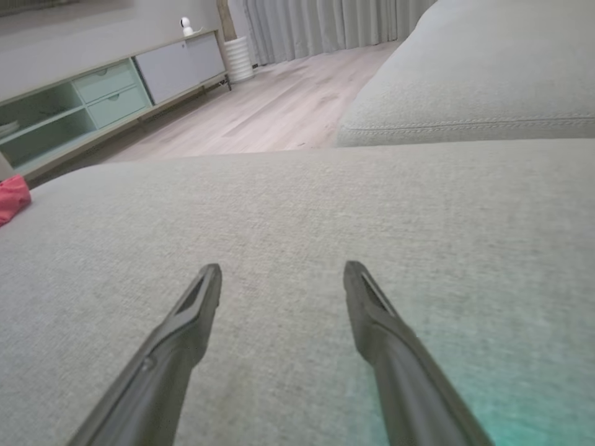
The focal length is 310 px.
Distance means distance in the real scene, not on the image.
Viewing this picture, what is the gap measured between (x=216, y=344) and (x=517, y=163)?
19.2 cm

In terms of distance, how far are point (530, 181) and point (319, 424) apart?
161 millimetres

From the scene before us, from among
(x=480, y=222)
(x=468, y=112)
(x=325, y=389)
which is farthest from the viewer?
(x=468, y=112)

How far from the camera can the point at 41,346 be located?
13.2 cm

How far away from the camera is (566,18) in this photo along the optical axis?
541mm

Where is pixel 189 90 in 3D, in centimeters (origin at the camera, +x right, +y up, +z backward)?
(-85.8, 104.6, -245.2)

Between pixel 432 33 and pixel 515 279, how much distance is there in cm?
78.8

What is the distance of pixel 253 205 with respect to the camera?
0.200 m

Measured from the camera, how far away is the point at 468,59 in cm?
46.3

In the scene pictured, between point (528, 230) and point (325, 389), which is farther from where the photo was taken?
point (528, 230)

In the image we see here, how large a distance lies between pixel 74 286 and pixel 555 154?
11.56 inches

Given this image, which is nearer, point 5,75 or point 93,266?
point 93,266

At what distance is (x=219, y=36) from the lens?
2696mm

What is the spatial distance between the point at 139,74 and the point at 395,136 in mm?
2210

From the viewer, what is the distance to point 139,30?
236.1 cm

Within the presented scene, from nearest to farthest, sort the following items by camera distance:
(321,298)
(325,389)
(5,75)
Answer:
(325,389)
(321,298)
(5,75)

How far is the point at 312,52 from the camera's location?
3.485 metres

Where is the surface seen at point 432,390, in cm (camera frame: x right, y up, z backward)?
(2.7, -3.4, -6.1)

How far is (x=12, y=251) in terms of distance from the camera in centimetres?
23.2

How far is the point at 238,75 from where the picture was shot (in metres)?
3.091

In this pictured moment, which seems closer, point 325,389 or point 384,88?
point 325,389

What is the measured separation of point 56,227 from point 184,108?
2.771 meters

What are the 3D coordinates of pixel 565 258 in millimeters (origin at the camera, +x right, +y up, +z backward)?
(98, -13, -114)
